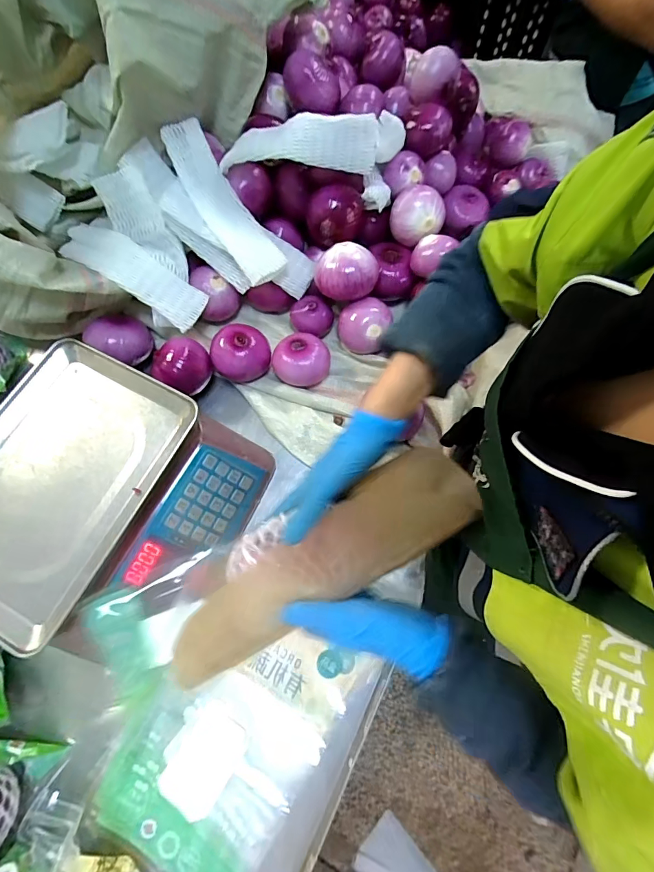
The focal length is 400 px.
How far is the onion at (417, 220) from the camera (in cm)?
62.0
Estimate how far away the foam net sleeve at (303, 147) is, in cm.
58.2
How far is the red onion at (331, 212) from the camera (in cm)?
62.4
